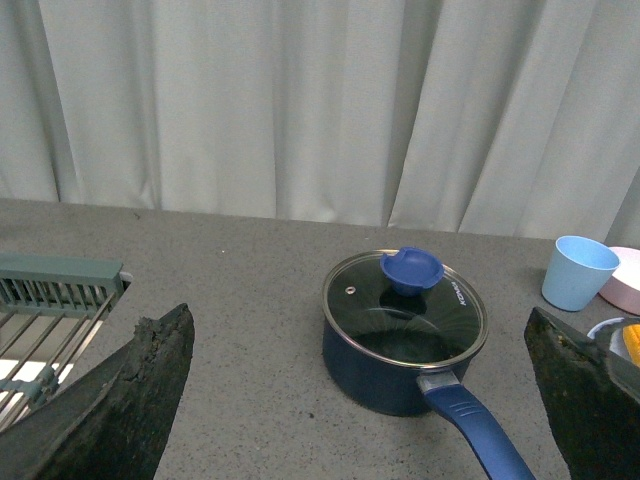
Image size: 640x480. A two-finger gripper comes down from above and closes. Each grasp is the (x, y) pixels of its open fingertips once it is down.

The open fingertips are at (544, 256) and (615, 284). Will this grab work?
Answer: Yes

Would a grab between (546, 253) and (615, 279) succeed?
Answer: Yes

